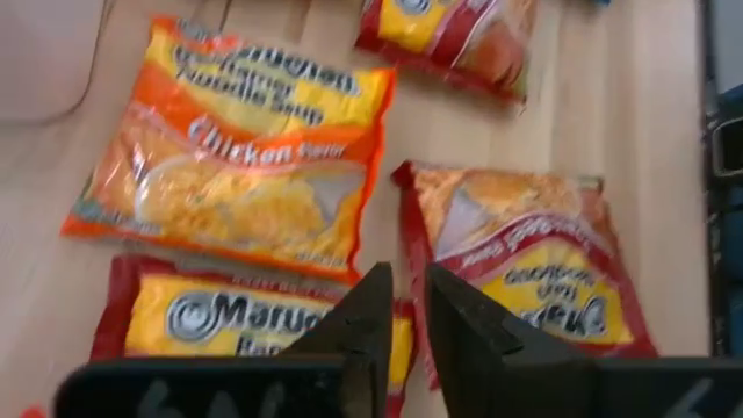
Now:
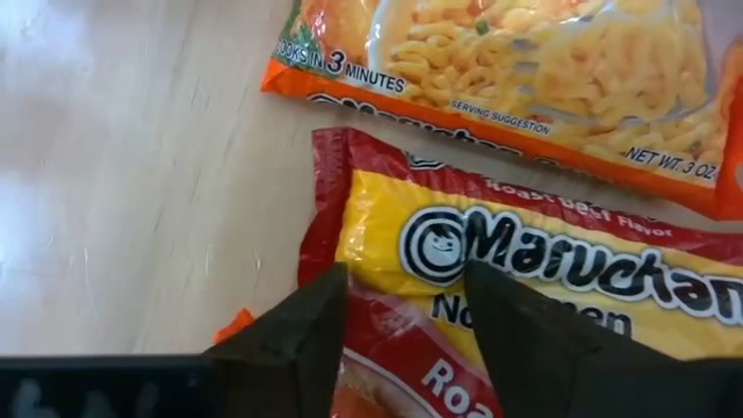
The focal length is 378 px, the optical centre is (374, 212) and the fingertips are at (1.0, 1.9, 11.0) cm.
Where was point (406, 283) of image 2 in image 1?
[171, 345]
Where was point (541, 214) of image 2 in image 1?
[265, 292]
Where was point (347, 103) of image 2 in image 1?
[126, 238]
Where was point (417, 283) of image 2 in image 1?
[178, 345]
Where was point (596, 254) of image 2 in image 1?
[298, 314]
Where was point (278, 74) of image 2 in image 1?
[73, 225]
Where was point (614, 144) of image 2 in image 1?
[287, 252]
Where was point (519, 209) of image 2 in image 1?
[250, 290]
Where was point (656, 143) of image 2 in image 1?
[308, 250]
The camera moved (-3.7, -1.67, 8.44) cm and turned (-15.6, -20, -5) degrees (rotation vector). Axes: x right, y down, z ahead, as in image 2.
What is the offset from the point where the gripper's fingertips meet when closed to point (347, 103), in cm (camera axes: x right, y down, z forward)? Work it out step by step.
Same point in image 1: (126, 238)
Lens distortion: small
With the camera's turn undone = (126, 238) rotated by (15.6, 20, 5) degrees = (285, 123)
Shift in x = 285 - 347 = -62 px
Pixels from centre = 285 - 374 = -89 px
Depth = (focal length * move right - pixels from centre * move ahead) / shift = (378 * (-3.7) - (-89) * 8.44) / (-62) = (-1398.6 - (-751.16)) / (-62) = -647.44 / (-62) = 10.4 cm
Right of the camera = (x - centre x) * depth / focal length = (347 - 374) * 10.4 / 378 = -0.7 cm
Down from the camera = (y - centre y) * depth / focal length = (103 - 212) * 10.4 / 378 = -3.0 cm
From the fingertips = (right, down, depth) - fingertips = (-0.7, -3.0, 10.4) - (1.0, 1.9, 11.0) = (-1.7, -4.9, -0.6) cm
Would closing now pinch that exact spot? no
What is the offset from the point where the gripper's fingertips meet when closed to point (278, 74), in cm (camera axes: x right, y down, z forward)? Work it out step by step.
Same point in image 1: (73, 225)
Lens distortion: small, but the point shifts too little to triangulate reliably
Estimated depth ≈ 11.1 cm
Right of the camera = (x - centre x) * depth / focal length = (278 - 374) * 11.1 / 378 = -2.8 cm
Down from the camera = (y - centre y) * depth / focal length = (74 - 212) * 11.1 / 378 = -4.1 cm
From the fingertips = (right, down, depth) - fingertips = (-2.8, -4.1, 11.1) - (1.0, 1.9, 11.0) = (-3.8, -6.0, 0.1) cm
Would closing now pinch that exact spot? no
